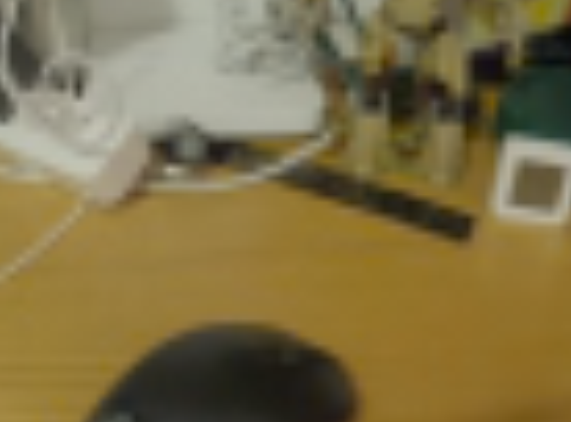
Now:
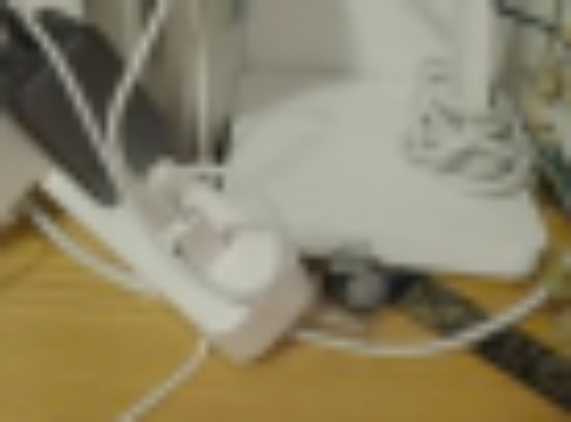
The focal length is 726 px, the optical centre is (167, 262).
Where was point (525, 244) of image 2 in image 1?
[310, 106]
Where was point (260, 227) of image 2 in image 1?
[110, 112]
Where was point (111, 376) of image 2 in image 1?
[22, 230]
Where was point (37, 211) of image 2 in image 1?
out of view
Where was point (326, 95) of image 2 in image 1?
[157, 40]
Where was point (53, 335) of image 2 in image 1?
out of view
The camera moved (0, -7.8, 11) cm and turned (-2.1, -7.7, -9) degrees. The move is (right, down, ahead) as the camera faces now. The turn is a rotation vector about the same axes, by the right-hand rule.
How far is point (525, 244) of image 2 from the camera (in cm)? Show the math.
Match in image 1: (310, 106)
Lens distortion: too large to triangulate
Depth ≈ 28.0 cm
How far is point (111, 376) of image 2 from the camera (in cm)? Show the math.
Match in image 1: (22, 230)
Lens distortion: small
Corrected for the turn = (22, 230) rotated by (2.1, 7.7, 9) degrees = (129, 190)
Parallax in y = 190 - 376 = -186 px
Pixels from centre = 190 - 262 = -72 px
Depth = (focal length × move down - pixels from centre × move ahead) / parallax = (726 × (-7.8) - (-72) × 11) / (-186) = (-5662.8 - (-792)) / (-186) = -4870.8 / (-186) = 26.2 cm
